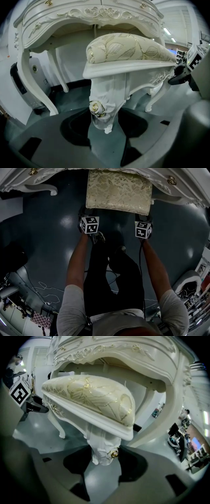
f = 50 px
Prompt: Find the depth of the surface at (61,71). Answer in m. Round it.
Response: About 0.51 m.

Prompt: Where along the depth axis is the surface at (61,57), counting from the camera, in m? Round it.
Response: About 0.43 m.

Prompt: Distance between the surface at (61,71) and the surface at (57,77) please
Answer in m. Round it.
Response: About 0.11 m.

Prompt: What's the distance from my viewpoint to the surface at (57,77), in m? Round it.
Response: About 0.44 m.

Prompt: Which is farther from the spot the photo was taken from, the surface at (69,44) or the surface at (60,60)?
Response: The surface at (60,60).

